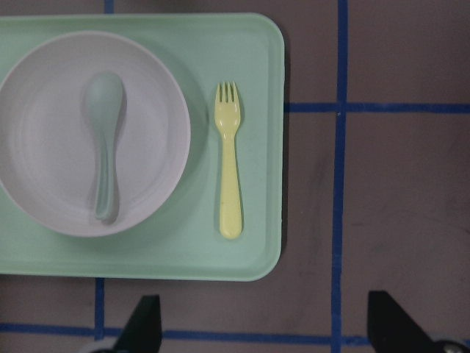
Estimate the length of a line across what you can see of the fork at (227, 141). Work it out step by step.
True size ≈ 15.6 cm
Edge pixels: (227, 82), (229, 238)
Apparent size = √((229 - 227)² + (238 - 82)²) = 156 px
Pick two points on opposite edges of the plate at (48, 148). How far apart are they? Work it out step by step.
True size ≈ 19.4 cm
Edge pixels: (95, 31), (95, 235)
Apparent size = 235 - 31 = 204 px
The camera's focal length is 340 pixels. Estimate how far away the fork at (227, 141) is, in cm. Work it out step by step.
Depth = focal length × true size / apparent size = 340 × 15.6 / 156 = 34.0 cm
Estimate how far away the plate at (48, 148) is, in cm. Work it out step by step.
Depth = focal length × true size / apparent size = 340 × 19.4 / 204 = 32.3 cm
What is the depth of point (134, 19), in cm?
34.5
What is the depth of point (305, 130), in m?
0.340
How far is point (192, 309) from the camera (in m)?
0.347
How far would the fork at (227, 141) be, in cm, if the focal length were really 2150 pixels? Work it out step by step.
Depth = focal length × true size / apparent size = 2150 × 15.6 / 156 = 215.0 cm
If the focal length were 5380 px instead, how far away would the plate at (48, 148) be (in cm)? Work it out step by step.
Depth = focal length × true size / apparent size = 5380 × 19.4 / 204 = 511.6 cm
